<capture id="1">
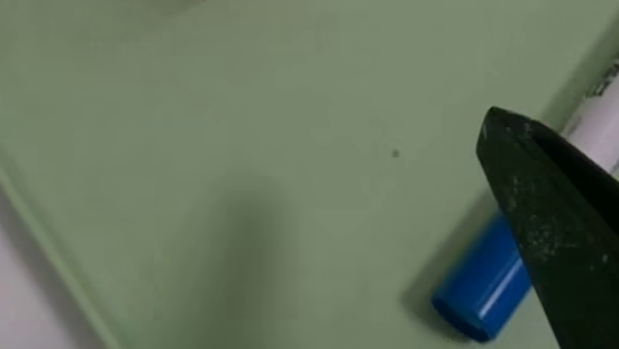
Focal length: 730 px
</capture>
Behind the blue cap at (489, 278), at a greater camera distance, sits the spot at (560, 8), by 4 centimetres.
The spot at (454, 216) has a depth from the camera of 20 centimetres.
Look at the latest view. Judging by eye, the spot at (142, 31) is 19 centimetres from the camera.
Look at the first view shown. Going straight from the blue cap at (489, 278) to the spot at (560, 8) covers 8 centimetres.
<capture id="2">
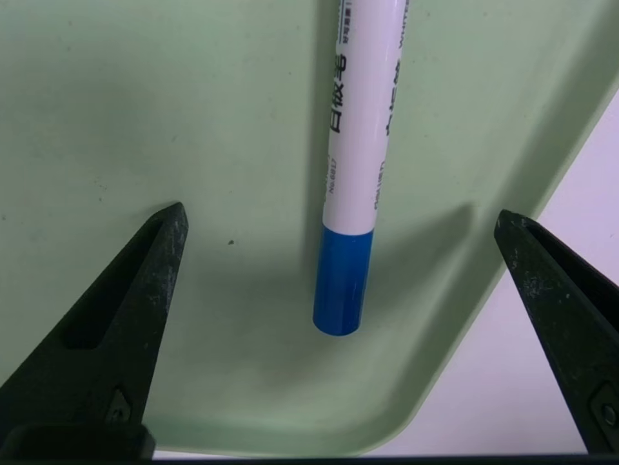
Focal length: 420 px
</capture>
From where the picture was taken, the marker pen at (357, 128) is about 10 centimetres away.
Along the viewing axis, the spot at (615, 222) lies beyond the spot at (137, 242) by 5 centimetres.
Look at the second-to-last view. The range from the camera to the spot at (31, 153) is 18 centimetres.
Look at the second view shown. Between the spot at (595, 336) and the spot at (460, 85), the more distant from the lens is the spot at (460, 85).
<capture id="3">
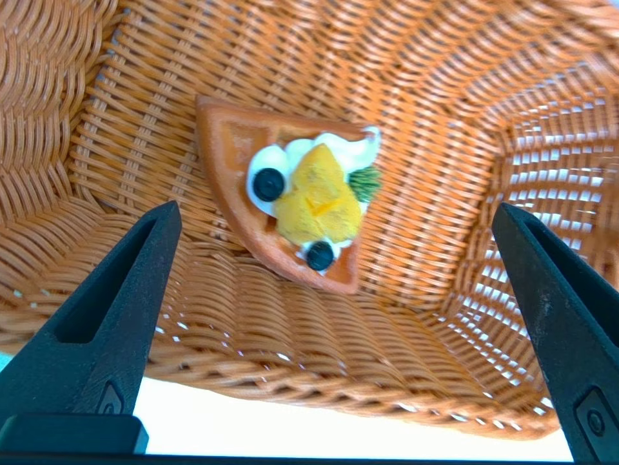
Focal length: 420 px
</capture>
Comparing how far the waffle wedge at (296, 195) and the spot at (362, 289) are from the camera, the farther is the spot at (362, 289).
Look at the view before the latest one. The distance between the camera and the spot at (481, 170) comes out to 13 centimetres.
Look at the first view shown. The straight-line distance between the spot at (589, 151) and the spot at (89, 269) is 12 centimetres.
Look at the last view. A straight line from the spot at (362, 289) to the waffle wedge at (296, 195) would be 9 centimetres long.
